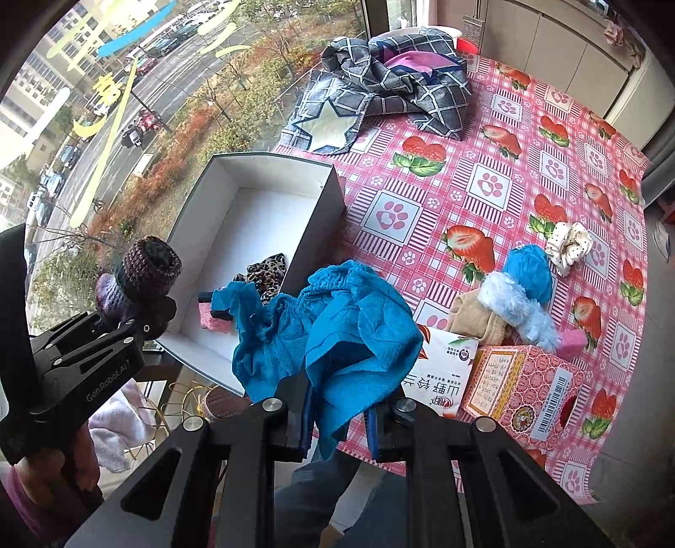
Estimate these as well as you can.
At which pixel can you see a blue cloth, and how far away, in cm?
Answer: (x=337, y=324), 9.1 cm
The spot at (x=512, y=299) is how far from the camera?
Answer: 24.1 cm
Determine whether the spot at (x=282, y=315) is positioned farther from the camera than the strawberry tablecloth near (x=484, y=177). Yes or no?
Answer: no
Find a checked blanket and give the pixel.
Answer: (x=392, y=88)
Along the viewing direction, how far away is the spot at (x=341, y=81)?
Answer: 39.8 cm
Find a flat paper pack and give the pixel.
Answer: (x=443, y=371)
